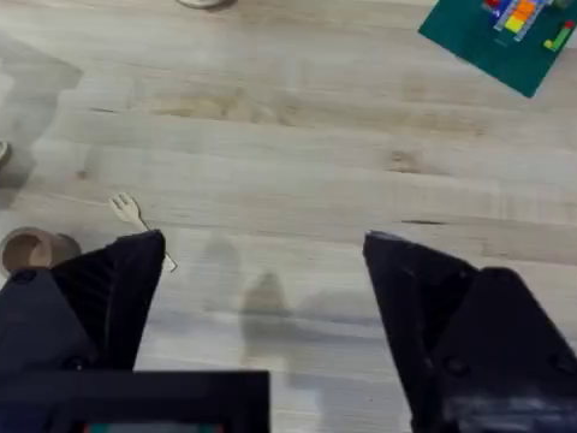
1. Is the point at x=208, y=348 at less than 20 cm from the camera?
No
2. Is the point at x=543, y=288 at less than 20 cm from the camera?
No
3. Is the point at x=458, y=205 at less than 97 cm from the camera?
Yes
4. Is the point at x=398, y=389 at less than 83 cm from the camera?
Yes
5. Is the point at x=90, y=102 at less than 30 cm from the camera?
No
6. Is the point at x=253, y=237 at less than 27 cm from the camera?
No
